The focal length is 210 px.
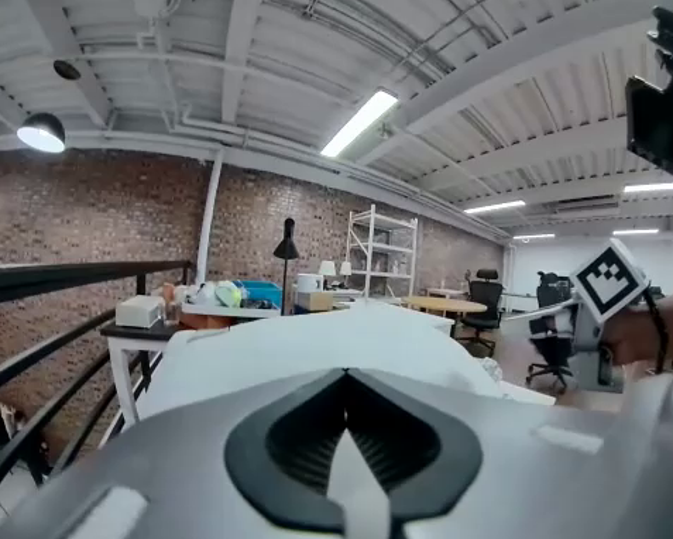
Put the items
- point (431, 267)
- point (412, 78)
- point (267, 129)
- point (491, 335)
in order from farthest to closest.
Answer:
point (431, 267)
point (491, 335)
point (267, 129)
point (412, 78)

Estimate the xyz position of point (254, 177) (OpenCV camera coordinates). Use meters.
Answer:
(-1.194, -1.344, 2.856)

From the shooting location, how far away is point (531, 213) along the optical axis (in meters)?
4.057

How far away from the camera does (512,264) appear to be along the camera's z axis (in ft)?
16.179

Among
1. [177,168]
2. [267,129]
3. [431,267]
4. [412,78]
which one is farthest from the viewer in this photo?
[431,267]

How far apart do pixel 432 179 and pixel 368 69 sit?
253.9 centimetres

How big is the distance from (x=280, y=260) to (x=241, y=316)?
234.0 centimetres

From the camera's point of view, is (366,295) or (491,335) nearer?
(366,295)

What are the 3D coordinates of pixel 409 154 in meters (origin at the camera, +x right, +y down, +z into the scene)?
(1.196, -1.882, 3.133)

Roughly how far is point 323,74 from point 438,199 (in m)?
3.130

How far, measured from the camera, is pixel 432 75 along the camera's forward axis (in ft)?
5.077

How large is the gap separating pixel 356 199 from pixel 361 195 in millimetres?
135

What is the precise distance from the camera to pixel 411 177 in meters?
3.945

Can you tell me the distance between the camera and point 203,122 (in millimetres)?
2010

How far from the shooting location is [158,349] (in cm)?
64.3

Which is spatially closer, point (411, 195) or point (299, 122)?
point (299, 122)

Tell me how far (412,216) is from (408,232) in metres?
0.392

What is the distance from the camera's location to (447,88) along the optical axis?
150.9cm

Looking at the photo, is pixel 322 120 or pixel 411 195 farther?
pixel 411 195

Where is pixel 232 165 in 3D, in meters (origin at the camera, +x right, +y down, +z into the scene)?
(-1.497, -1.481, 2.704)

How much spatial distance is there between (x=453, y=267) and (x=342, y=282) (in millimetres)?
3344

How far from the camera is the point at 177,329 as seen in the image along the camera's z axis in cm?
72.6

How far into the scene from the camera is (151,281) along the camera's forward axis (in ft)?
7.514
